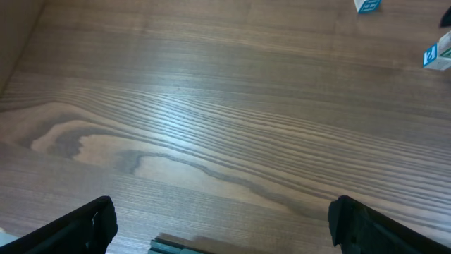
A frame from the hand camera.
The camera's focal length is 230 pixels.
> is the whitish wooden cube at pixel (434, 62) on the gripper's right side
yes
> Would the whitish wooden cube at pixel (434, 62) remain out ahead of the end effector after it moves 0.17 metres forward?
yes
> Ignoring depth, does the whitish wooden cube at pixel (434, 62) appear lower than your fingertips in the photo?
no
